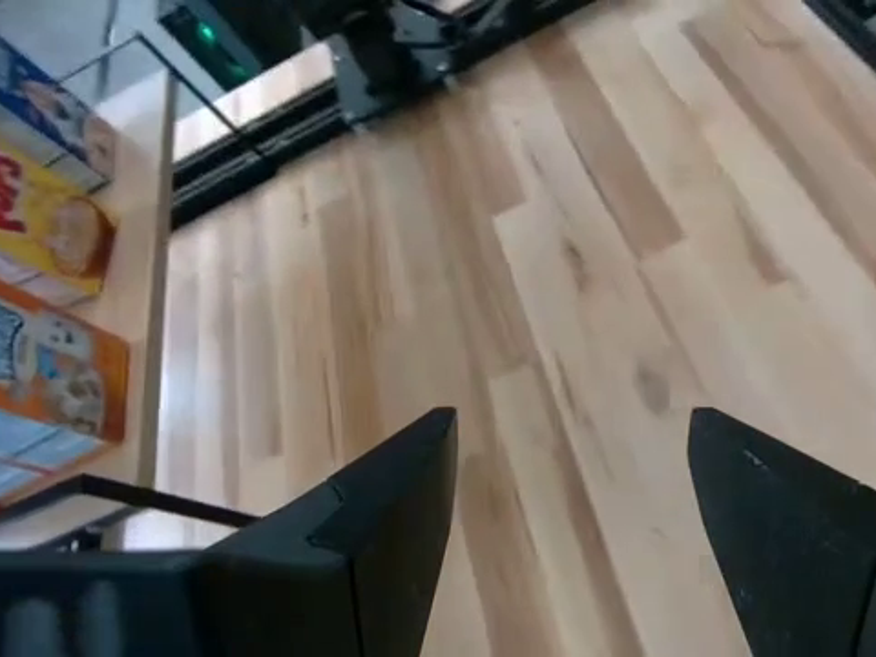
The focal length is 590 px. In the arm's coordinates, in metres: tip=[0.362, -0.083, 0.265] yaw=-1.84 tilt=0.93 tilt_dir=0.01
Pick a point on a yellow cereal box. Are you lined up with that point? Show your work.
Yellow cereal box: pixel (26, 229)
Where the gripper would land if lowered vertically: (720, 599)
Gap right in the image ≈ -0.364 m
Gap up in the image ≈ 0.202 m
Image right, in the arm's axes = (cos(yaw), sin(yaw)) = (cos(-1.84), sin(-1.84)) = (-0.266, -0.964)
Image up, in the arm's axes = (-sin(yaw), cos(yaw)) = (0.964, -0.266)
Move = gap right · image right + gap up · image up = -0.364 · (-0.266, -0.964) + 0.202 · (0.964, -0.266) = (0.292, 0.297) m
New position = tip + move = (0.362, -0.083) + (0.292, 0.297) = (0.654, 0.214) m
Length of the move = √(0.292² + 0.297²) = 0.417 m
Lined up (within 0.02 m)? 0.417 ≥ 0.02, so no
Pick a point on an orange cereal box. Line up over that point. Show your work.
Orange cereal box: pixel (31, 365)
Where the gripper would land if lowered vertically: (720, 599)
Gap right in the image ≈ -0.301 m
Gap up in the image ≈ 0.098 m
Image right, in the arm's axes = (cos(yaw), sin(yaw)) = (cos(-1.84), sin(-1.84)) = (-0.266, -0.964)
Image up, in the arm's axes = (-sin(yaw), cos(yaw)) = (0.964, -0.266)
Move = gap right · image right + gap up · image up = -0.301 · (-0.266, -0.964) + 0.098 · (0.964, -0.266) = (0.175, 0.264) m
New position = tip + move = (0.362, -0.083) + (0.175, 0.264) = (0.537, 0.181) m
Length of the move = √(0.175² + 0.264²) = 0.317 m
Lined up before the move (within 0.02 m)? 0.317 ≥ 0.02, so no
